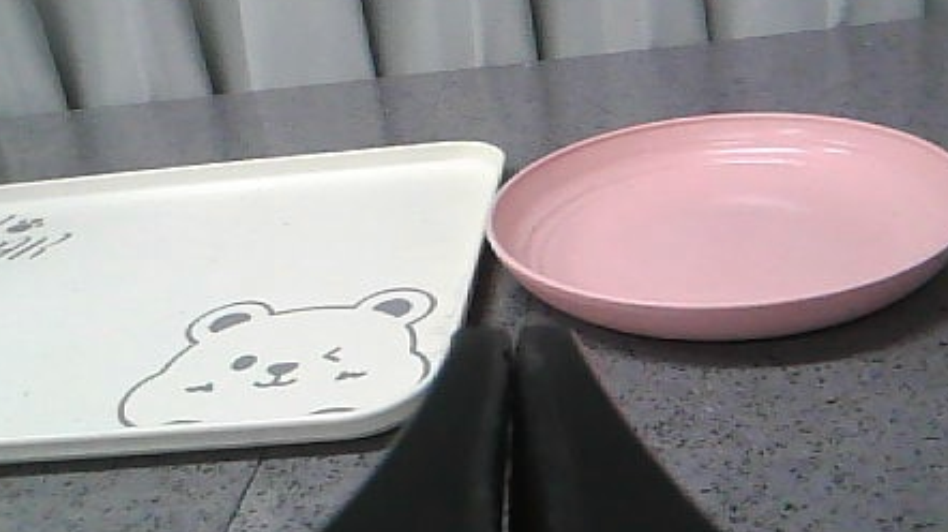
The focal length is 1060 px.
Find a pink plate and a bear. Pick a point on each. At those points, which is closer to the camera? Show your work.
Pink plate: pixel (732, 226), depth ~ 46.5 cm
Bear: pixel (260, 361), depth ~ 41.1 cm
Depths: 41.1 < 46.5
Closer: bear
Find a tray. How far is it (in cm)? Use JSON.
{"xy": [254, 301], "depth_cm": 46.3}
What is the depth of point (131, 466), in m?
0.362
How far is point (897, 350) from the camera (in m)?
0.367
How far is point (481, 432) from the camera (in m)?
0.091
